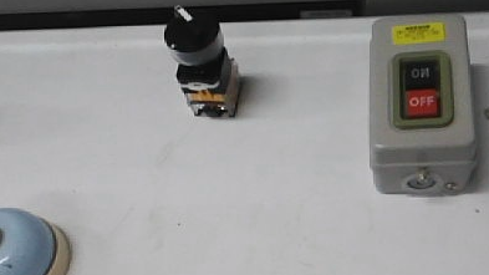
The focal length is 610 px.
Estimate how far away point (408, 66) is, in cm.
35.9
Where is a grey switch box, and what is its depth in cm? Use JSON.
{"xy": [422, 137], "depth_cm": 33.6}
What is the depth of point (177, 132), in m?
0.422
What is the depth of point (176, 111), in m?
0.431
